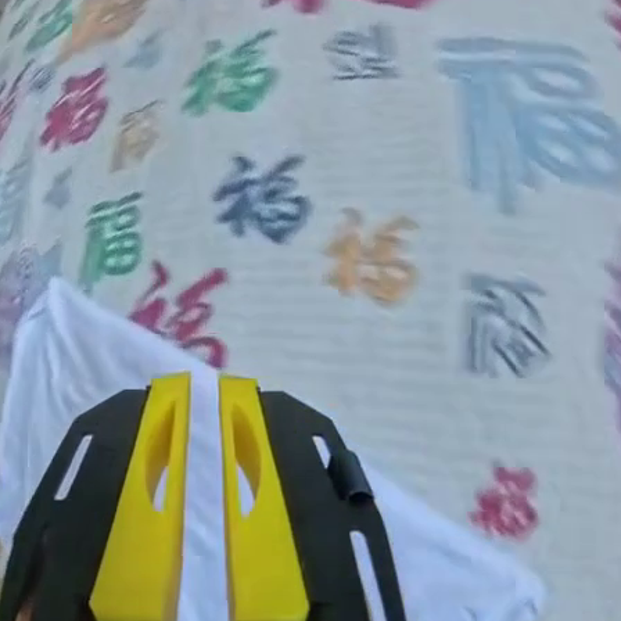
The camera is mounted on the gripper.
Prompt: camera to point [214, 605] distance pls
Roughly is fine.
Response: About 10 inches.

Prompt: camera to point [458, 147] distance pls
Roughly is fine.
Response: About 11 inches.

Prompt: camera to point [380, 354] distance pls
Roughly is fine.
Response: About 11 inches.

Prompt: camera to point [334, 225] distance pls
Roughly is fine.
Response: About 12 inches.

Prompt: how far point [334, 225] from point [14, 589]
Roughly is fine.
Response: About 11 inches.

